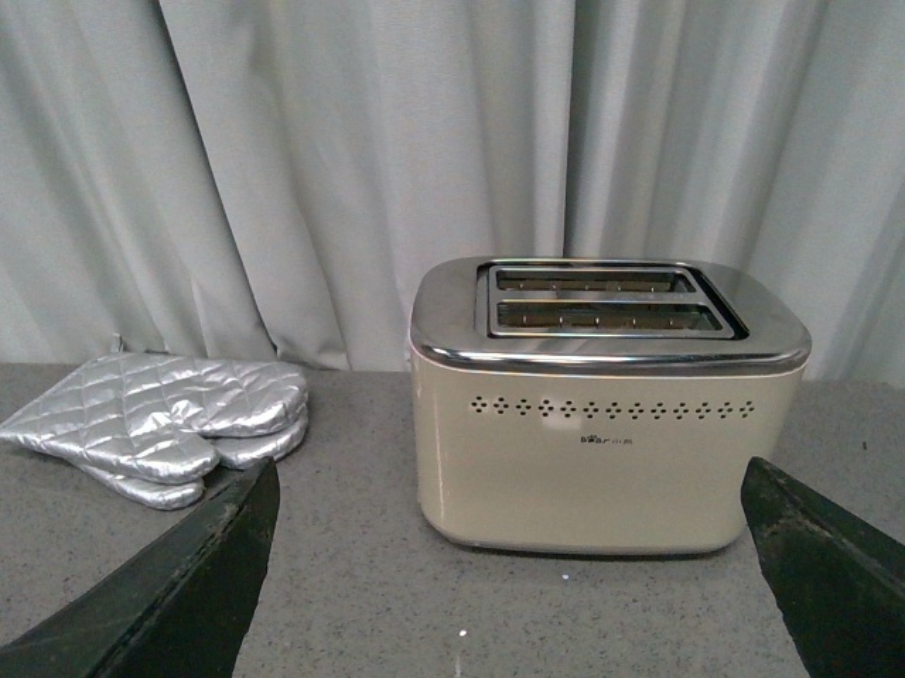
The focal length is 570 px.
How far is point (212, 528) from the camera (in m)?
0.078
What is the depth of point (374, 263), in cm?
58.3
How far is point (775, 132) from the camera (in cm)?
50.4
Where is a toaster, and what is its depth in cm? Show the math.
Location: (608, 410)
Endpoints: (413, 404), (788, 409)
Apparent size = sqrt((788 - 413)**2 + (409 - 404)**2) = 375 px
Actual size ~ 22.9 cm
Distance from the camera = focal length * actual size / apparent size = 570 * 22.9 / 375 = 34.8 cm
